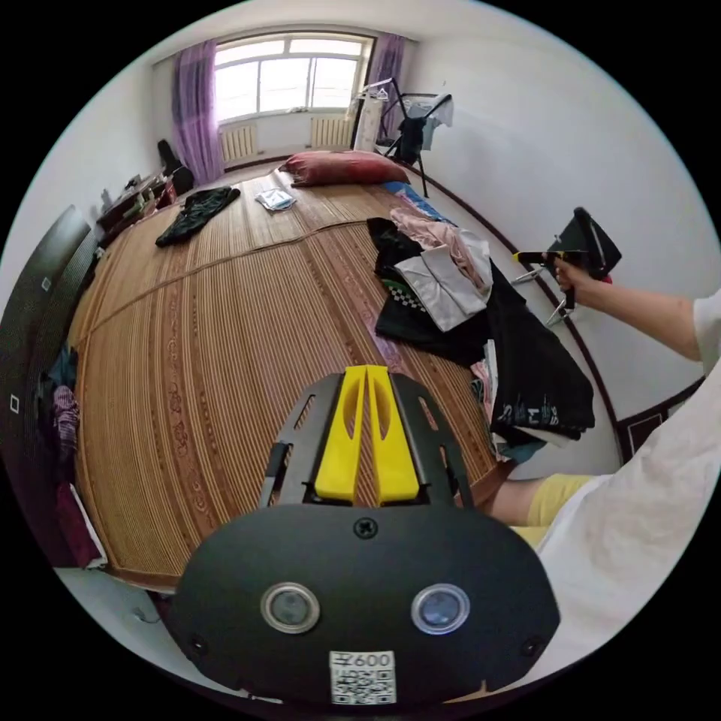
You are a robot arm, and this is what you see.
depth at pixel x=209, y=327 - 65.5 centimetres
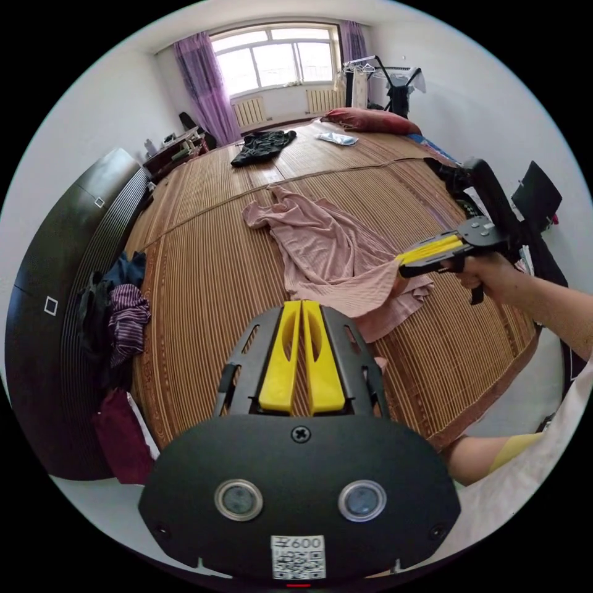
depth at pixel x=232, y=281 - 57.0 centimetres
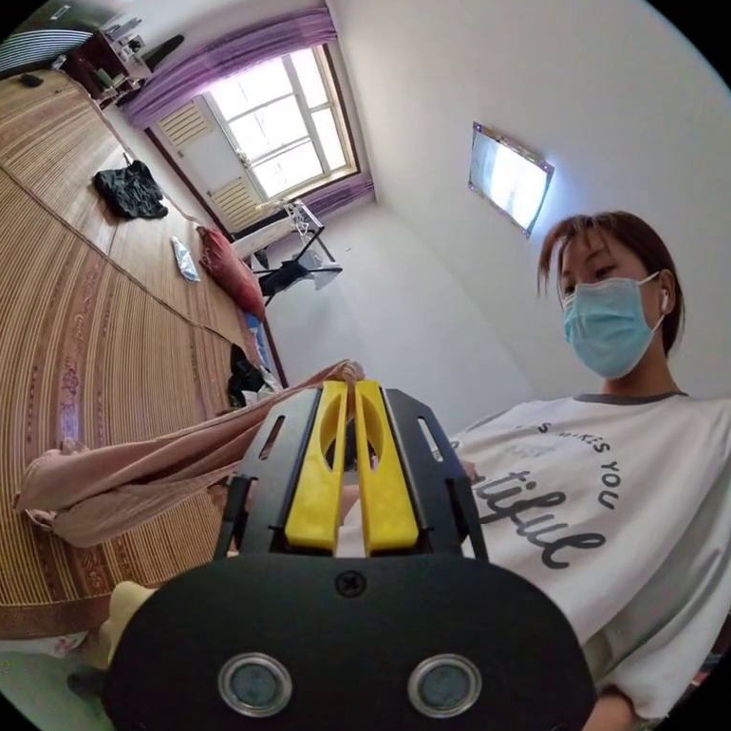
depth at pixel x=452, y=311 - 433.2 centimetres
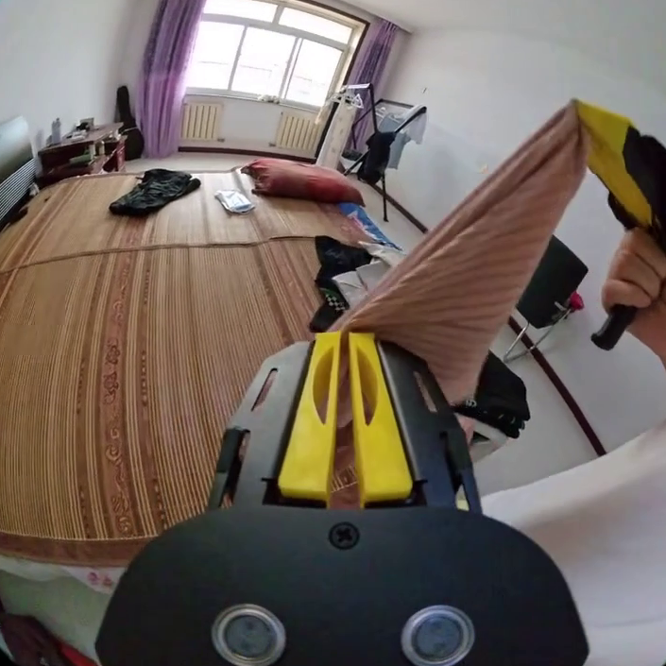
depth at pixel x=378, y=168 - 320.7 centimetres
